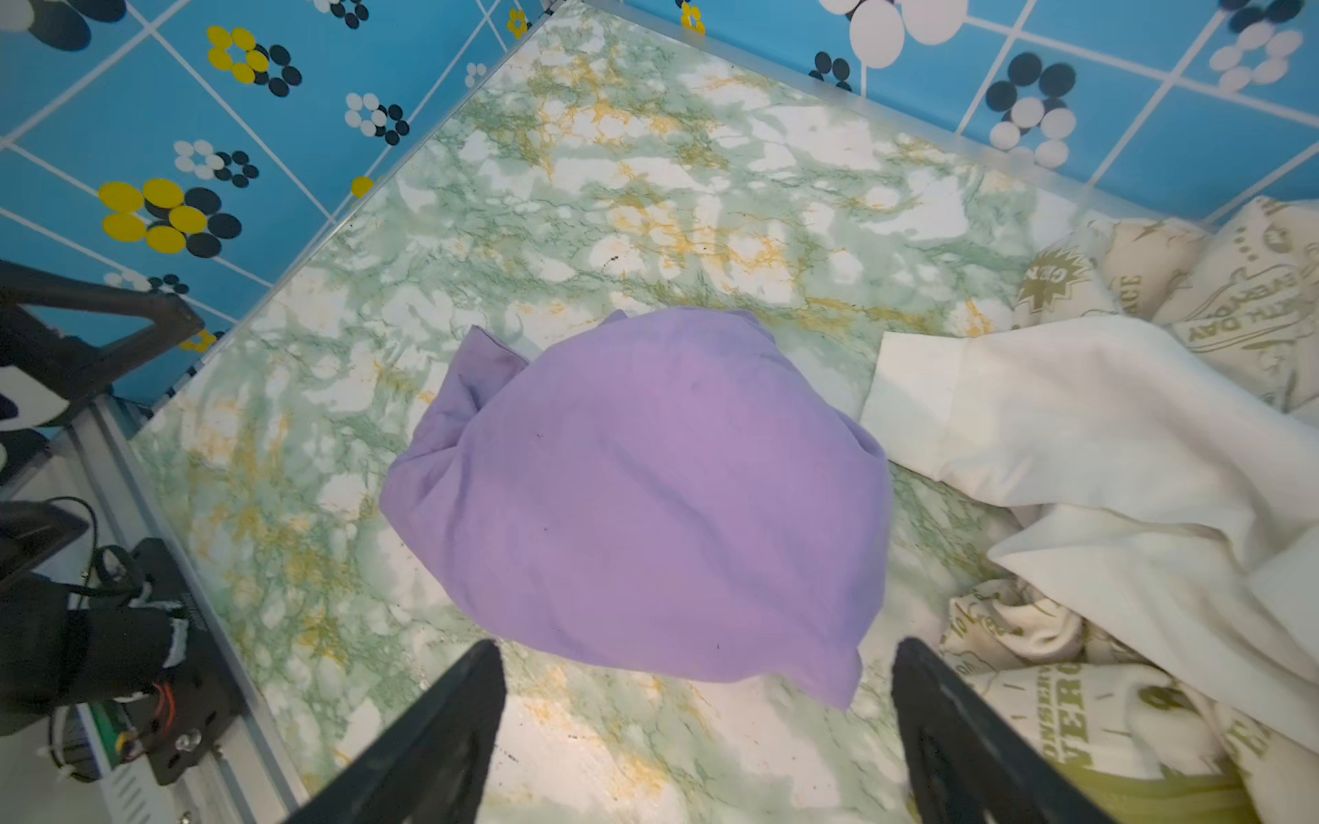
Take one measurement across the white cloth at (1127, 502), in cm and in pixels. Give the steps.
Actual size ≈ 13.3 cm
Edges: (1063, 604), (1213, 369)
Size in pixels = √((1213 - 1063)² + (604 - 369)²) = 279 px
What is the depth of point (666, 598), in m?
0.26
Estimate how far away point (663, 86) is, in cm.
51.1
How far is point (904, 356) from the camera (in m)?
0.36
